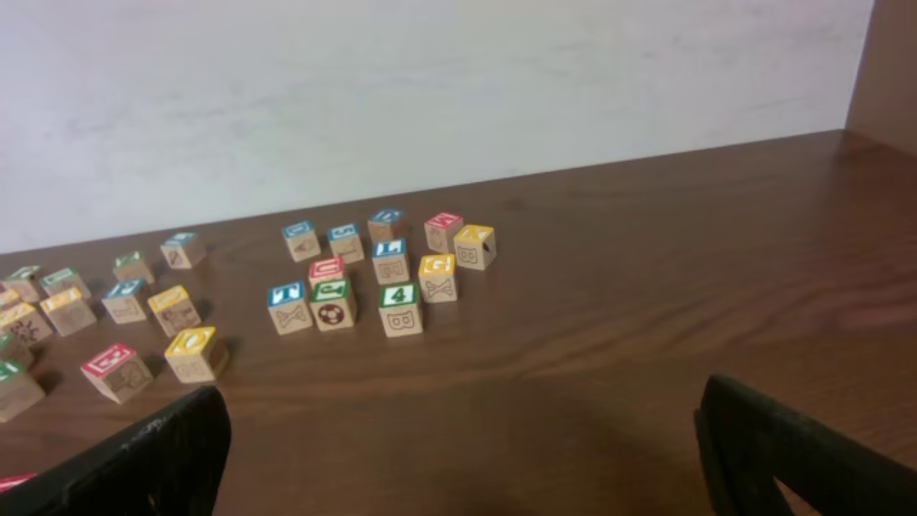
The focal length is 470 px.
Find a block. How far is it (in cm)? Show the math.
Pixel: (116, 371)
Endpoints: (102, 351), (132, 396)
Apparent size = sqrt((132 - 102)^2 + (396 - 351)^2) = 54 px
Real size ≈ 4.2 cm
Distance = focal length * real size / apparent size = 470 * 4.2 / 54 = 36.6 cm
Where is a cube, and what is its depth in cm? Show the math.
Pixel: (399, 307)
Endpoints: (398, 285), (402, 335)
Apparent size = sqrt((402 - 398)^2 + (335 - 285)^2) = 50 px
Real size ≈ 4.0 cm
Distance = focal length * real size / apparent size = 470 * 4.0 / 50 = 37.6 cm
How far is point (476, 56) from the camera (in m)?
0.55
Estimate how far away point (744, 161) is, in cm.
58.0
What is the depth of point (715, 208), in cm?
48.8
